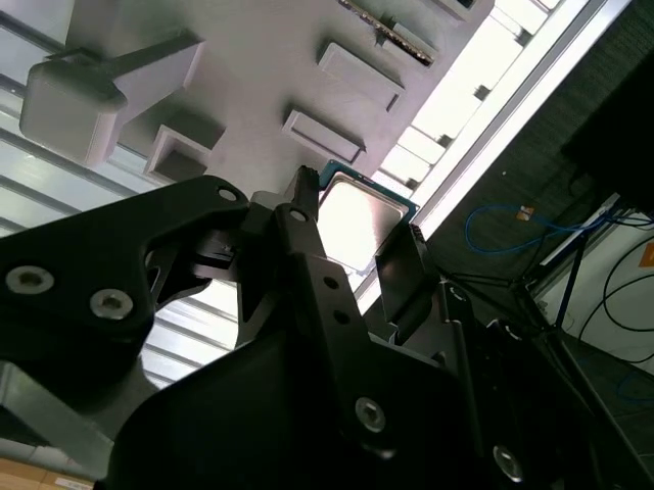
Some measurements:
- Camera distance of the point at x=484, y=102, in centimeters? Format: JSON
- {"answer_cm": 27.9}
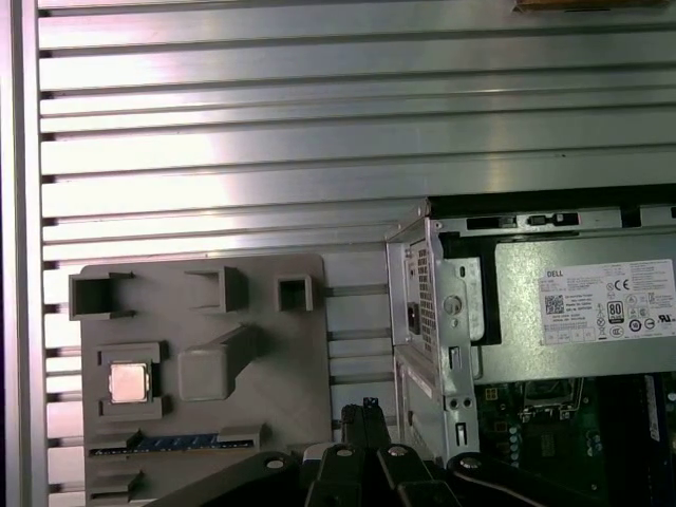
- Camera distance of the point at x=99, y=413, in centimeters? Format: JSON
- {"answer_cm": 35.5}
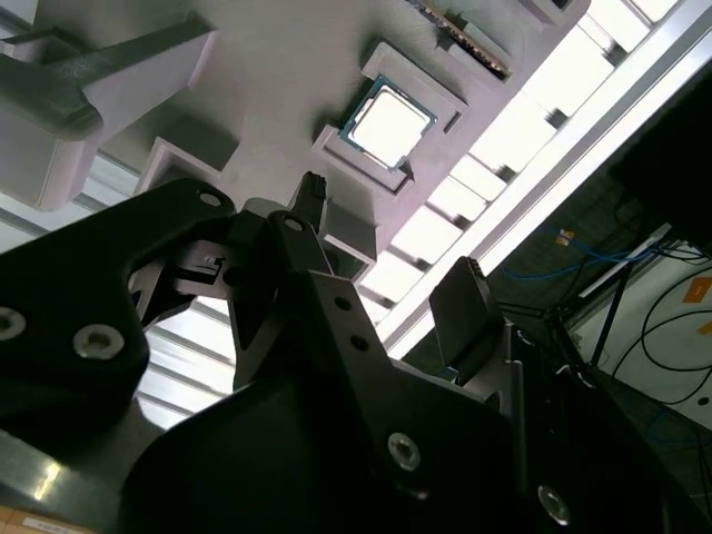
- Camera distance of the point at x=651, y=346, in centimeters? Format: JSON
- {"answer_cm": 133.7}
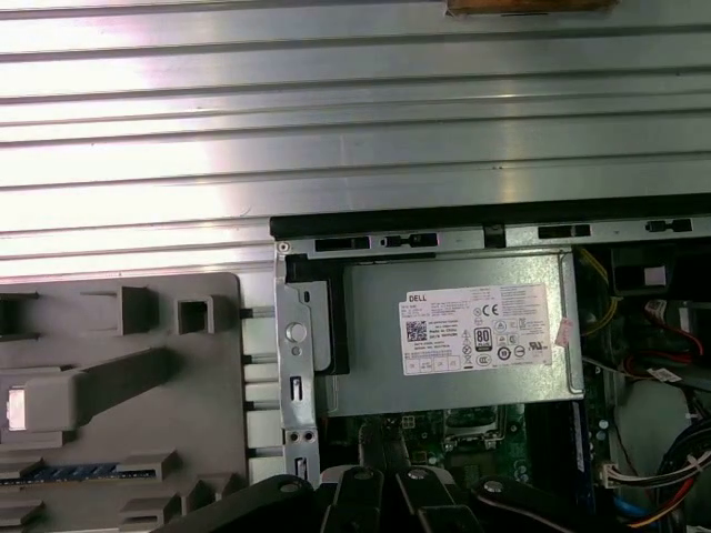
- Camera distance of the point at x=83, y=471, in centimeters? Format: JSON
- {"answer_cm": 35.1}
